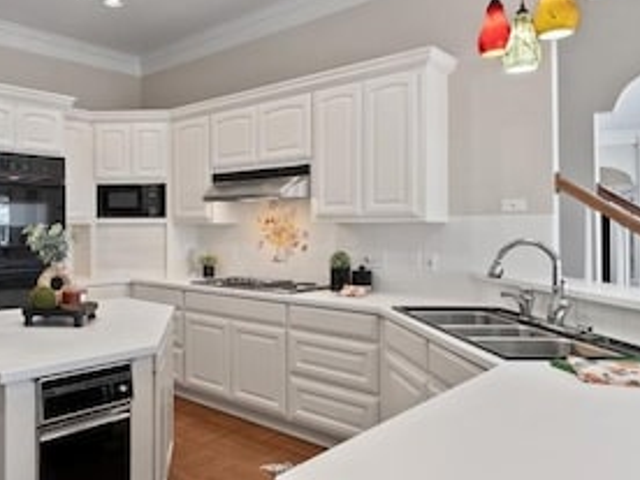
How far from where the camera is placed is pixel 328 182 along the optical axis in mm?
3733

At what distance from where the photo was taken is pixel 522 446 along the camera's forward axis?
122cm

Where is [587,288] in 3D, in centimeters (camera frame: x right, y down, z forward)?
(105, 21, 273)

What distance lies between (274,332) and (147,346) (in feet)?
5.79

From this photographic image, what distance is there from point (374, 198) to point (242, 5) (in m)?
1.95

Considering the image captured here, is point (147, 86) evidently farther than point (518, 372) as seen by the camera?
Yes

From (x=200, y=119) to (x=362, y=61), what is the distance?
129 cm

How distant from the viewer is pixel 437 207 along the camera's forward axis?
362 cm

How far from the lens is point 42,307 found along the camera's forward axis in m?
2.06

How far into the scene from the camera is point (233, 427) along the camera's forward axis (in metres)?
3.55

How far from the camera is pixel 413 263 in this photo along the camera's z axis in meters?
3.84

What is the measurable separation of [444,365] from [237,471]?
1.23 metres

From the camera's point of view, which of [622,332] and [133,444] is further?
[622,332]

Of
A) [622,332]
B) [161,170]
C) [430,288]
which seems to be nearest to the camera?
[622,332]

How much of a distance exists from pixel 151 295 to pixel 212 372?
83 centimetres

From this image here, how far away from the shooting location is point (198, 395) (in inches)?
158

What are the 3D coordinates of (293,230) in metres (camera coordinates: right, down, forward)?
(-0.27, -0.07, 4.30)

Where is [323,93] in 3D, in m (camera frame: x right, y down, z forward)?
(-0.04, -0.96, 3.72)

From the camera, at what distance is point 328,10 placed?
4.13m

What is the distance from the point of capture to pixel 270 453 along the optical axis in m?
3.20

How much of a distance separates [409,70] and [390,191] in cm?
71

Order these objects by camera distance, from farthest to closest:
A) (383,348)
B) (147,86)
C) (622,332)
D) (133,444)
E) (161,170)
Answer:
(147,86), (161,170), (383,348), (622,332), (133,444)

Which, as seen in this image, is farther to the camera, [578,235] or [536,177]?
[578,235]
